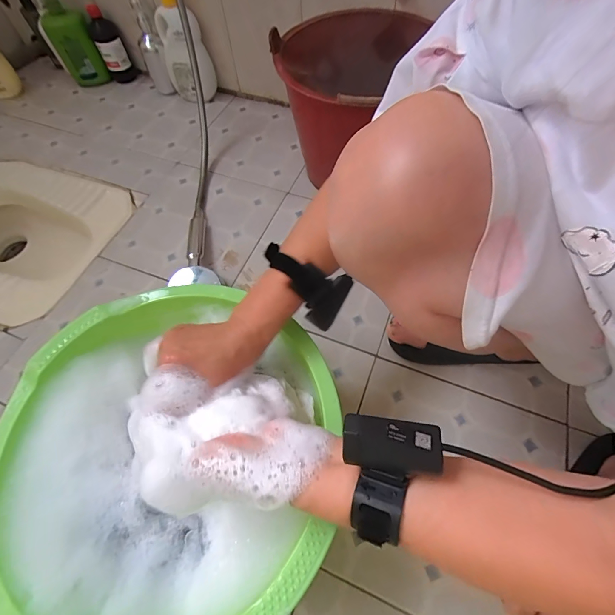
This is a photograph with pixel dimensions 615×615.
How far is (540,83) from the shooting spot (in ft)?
0.571

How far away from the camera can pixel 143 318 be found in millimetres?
458

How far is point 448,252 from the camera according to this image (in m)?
0.196

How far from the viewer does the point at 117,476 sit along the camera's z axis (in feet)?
1.311

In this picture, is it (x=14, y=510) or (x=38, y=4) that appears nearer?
(x=14, y=510)

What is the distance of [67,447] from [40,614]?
0.140 meters

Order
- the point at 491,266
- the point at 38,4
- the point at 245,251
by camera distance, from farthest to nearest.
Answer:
the point at 38,4 > the point at 245,251 > the point at 491,266

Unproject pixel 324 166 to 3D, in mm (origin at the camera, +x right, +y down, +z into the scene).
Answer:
(36, -297, 698)

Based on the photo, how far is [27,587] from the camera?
324mm

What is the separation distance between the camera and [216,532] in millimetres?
371

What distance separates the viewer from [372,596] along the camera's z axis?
439mm

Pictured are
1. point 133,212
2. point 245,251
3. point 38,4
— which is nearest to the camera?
point 245,251

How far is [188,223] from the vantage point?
0.715 m

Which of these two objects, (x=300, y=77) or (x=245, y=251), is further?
(x=300, y=77)

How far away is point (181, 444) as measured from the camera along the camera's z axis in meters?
0.301

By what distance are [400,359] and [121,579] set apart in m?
0.445

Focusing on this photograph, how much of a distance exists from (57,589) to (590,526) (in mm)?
443

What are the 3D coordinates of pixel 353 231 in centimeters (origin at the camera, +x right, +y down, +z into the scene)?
(2.8, -4.7, 20.6)

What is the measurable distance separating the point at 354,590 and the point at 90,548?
314mm

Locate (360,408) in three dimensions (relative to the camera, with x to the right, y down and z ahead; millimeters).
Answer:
(84, 161, 546)

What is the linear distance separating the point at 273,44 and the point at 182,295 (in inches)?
19.13

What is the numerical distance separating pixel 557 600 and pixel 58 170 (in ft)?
3.669
